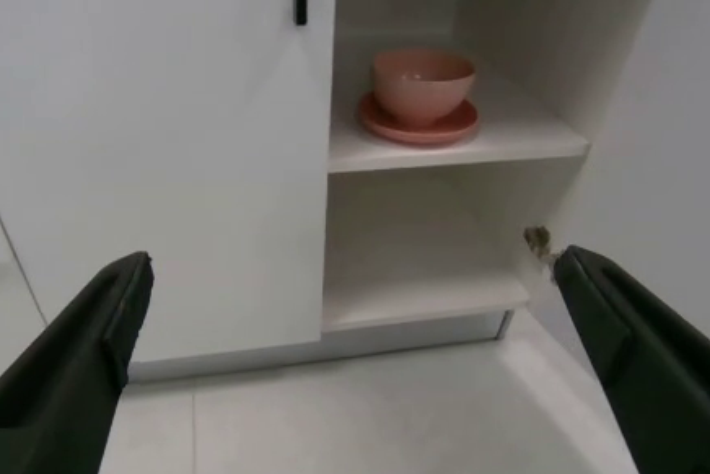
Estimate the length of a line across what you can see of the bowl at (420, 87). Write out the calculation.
Real span ≈ 12.2 cm
Endpoints: (373, 87), (469, 87)
Apparent span = 469 - 373 = 96 px
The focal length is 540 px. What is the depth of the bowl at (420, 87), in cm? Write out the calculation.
Depth = focal length × real span / apparent span = 540 × 12.2 / 96 = 68.6 cm
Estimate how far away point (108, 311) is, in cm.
10.7
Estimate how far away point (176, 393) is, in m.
0.844
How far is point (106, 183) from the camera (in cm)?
58.9
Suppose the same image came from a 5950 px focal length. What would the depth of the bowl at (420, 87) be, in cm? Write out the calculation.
Depth = focal length × real span / apparent span = 5950 × 12.2 / 96 = 756.1 cm
